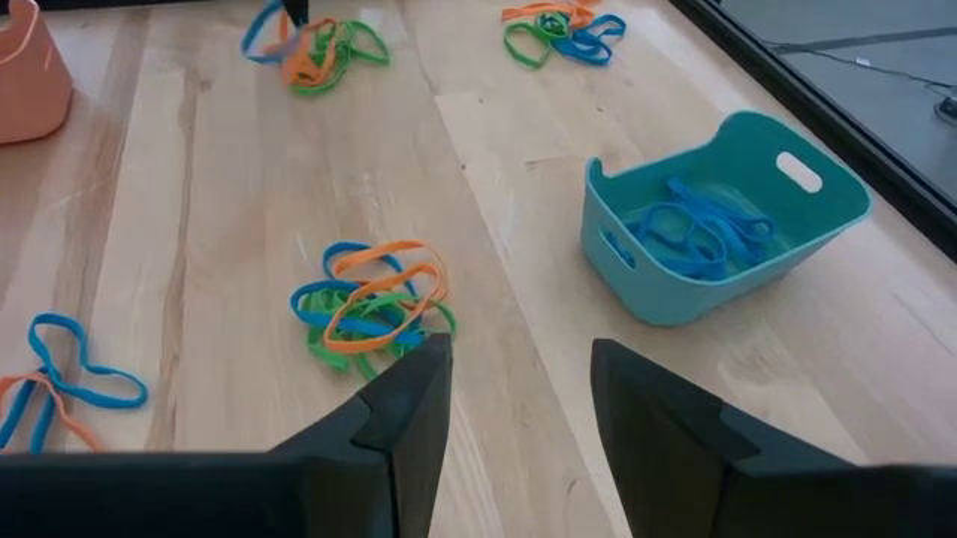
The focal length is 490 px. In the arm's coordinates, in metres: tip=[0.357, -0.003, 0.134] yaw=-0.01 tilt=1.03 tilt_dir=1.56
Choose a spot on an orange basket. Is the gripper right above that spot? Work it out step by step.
Orange basket: at (35, 75)
Going straight down, the gripper lands at: (505, 506)
Offset right in the image ~ -0.317 m
Offset up in the image ~ 0.256 m
Image right, in the arm's axes = (cos(yaw), sin(yaw)) = (cos(-0.01), sin(-0.01)) = (1.000, -0.010)
Image up, in the arm's axes = (-sin(yaw), cos(yaw)) = (0.010, 1.000)
Move = offset right * image right + offset up * image up = -0.317 * (1.000, -0.010) + 0.256 * (0.010, 1.000) = (-0.314, 0.259) m
Target = tip + move = (0.357, -0.003) + (-0.314, 0.259) = (0.043, 0.256) m
Length of the move = sqrt((-0.314)**2 + 0.259**2) = 0.407 m
Lined up (within 0.02 m)? 0.407 >= 0.02, so no
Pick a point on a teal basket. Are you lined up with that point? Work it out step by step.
Teal basket: at (728, 169)
Going straight down, the gripper lands at: (505, 506)
Offset right in the image ~ 0.163 m
Offset up in the image ~ 0.214 m
Image right, in the arm's axes = (cos(yaw), sin(yaw)) = (cos(-0.01), sin(-0.01)) = (1.000, -0.010)
Image up, in the arm's axes = (-sin(yaw), cos(yaw)) = (0.010, 1.000)
Move = offset right * image right + offset up * image up = 0.163 * (1.000, -0.010) + 0.214 * (0.010, 1.000) = (0.165, 0.212) m
Target = tip + move = (0.357, -0.003) + (0.165, 0.212) = (0.522, 0.209) m
Length of the move = sqrt(0.165**2 + 0.212**2) = 0.269 m
Lined up (within 0.02 m)? 0.269 >= 0.02, so no
